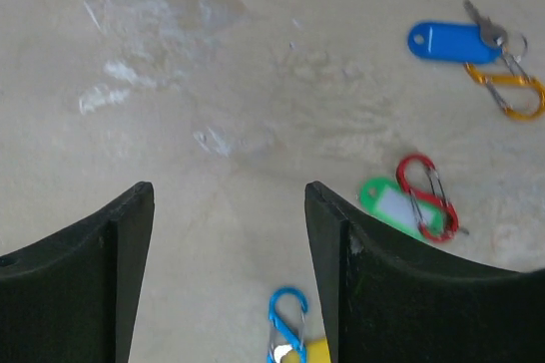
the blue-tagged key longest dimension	42 millimetres
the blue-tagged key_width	22 millimetres
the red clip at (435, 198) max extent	52 millimetres
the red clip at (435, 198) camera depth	215 millimetres
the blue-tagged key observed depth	216 millimetres
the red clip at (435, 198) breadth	20 millimetres
